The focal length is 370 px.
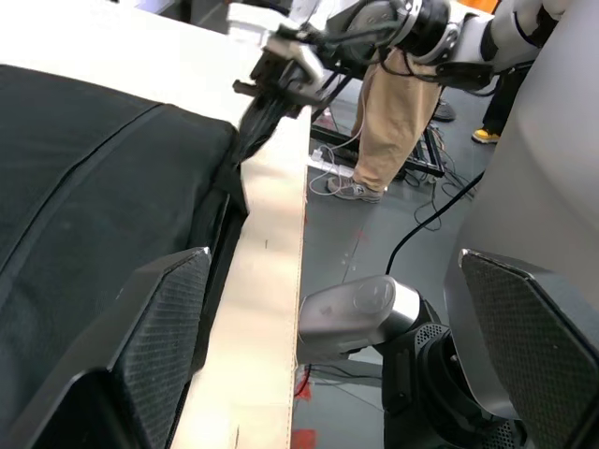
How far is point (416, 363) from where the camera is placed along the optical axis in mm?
378

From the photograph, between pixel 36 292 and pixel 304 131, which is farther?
pixel 304 131

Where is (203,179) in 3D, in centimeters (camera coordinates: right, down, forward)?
(-7.4, -3.4, 28.4)

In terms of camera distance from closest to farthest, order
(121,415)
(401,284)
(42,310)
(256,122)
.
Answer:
1. (121,415)
2. (42,310)
3. (256,122)
4. (401,284)

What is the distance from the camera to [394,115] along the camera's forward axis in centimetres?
126.0

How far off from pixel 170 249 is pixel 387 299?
299 millimetres

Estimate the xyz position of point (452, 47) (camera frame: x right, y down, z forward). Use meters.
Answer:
(0.156, -0.180, 0.375)

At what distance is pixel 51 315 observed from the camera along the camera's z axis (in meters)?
0.187

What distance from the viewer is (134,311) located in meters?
0.066

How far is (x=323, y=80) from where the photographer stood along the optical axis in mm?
312

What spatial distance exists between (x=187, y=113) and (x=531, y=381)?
1.127 ft

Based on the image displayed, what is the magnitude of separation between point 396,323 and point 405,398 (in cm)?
9.0

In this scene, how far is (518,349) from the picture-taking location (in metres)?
0.077

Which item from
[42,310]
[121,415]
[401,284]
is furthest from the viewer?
[401,284]

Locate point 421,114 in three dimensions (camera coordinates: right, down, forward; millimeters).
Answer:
(407, -364, 1232)

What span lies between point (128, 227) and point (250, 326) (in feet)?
0.339

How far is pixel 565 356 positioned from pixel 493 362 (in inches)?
1.08

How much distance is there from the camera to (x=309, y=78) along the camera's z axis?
1.001 ft

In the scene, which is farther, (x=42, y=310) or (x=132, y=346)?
(x=42, y=310)

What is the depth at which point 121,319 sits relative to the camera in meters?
0.064

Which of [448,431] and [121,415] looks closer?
[121,415]

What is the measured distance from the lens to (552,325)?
0.067 meters
